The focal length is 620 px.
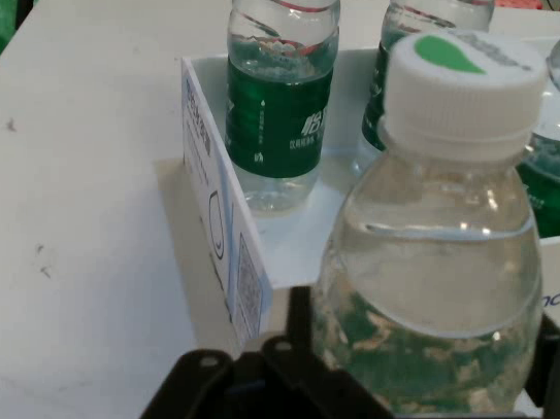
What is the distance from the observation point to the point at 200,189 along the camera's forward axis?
1.229 feet

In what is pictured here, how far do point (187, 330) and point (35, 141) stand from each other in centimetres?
20.0

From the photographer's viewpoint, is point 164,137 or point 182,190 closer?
point 182,190

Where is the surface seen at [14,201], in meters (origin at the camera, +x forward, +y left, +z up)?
(0.389, 0.163, 0.005)

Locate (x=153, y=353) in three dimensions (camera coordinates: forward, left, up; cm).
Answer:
(31.0, 6.2, -7.1)

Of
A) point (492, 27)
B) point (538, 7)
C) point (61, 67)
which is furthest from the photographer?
point (538, 7)

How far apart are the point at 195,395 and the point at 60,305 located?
237 mm

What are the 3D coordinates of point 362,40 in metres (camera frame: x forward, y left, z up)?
(0.603, -0.080, 0.164)

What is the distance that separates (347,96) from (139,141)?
0.492ft

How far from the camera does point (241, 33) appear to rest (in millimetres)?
319

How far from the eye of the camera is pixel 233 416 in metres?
0.128

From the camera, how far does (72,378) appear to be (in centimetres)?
29.7

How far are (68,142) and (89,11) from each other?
22.1 centimetres

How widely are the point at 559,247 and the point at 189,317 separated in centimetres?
18.4

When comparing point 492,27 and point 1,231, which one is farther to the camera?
point 492,27

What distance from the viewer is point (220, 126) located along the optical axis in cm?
40.1

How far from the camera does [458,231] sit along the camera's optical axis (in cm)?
13.6

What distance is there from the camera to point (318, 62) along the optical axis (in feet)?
1.063

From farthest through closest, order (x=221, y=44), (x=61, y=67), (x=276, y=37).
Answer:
1. (x=221, y=44)
2. (x=61, y=67)
3. (x=276, y=37)

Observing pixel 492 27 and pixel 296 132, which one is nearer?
pixel 296 132

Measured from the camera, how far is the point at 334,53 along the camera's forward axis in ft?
1.094

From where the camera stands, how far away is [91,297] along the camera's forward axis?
335mm

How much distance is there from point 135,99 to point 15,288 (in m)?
0.202
